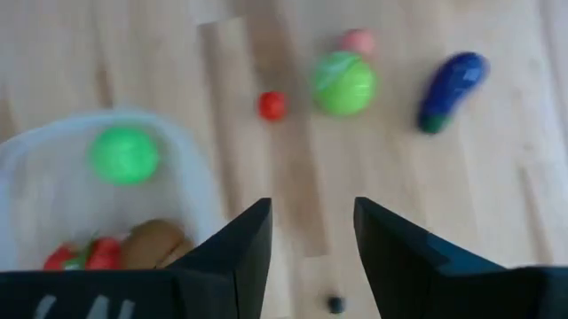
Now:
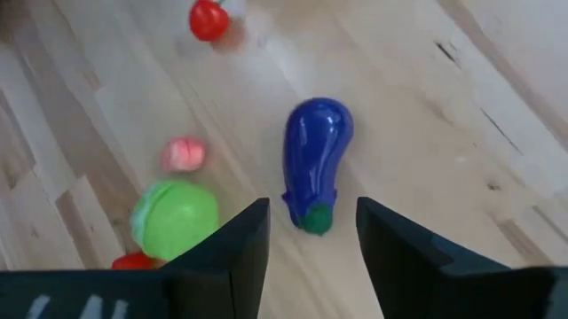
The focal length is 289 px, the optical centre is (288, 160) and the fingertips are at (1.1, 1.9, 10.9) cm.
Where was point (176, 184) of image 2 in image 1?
[362, 60]
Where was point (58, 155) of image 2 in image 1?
out of view
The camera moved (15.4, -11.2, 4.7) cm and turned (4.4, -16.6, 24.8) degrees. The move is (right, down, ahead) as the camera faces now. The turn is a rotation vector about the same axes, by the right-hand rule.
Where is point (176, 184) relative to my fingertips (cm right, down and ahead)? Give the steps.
Match in image 1: (362, 60)
Lens distortion: small
Corrected for the turn = (362, 60) rotated by (-4.4, 16.6, -24.8) degrees = (404, 33)
Parallax in x = 404 - 176 = 228 px
Pixels from centre = 404 - 288 = 116 px
Depth = (focal length * move right - pixels from centre * move ahead) / parallax = (289 * 15.4 - 116 * 4.7) / 228 = (4450.6 - 545.2) / 228 = 3905.4 / 228 = 17.1 cm
Right of the camera = (x - centre x) * depth / focal length = (176 - 288) * 17.1 / 289 = -6.6 cm
Down from the camera = (y - centre y) * depth / focal length = (184 - 160) * 17.1 / 289 = 1.4 cm
Offset = (right, down, depth) - fingertips = (-6.6, 1.4, 17.1) - (1.1, 1.9, 10.9) = (-7.7, -0.5, 6.2) cm
Is that point where the fingertips would close? no
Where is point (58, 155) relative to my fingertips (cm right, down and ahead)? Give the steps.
Match in image 1: out of view, so can't triangulate
Estimated depth ≈ 24.4 cm
Right of the camera ≈ -19.7 cm
Down from the camera ≈ -0.5 cm
Offset = (right, down, depth) - fingertips = (-19.7, -0.5, 24.4) - (1.1, 1.9, 10.9) = (-20.8, -2.4, 13.5) cm
Is that point where the fingertips would close? no
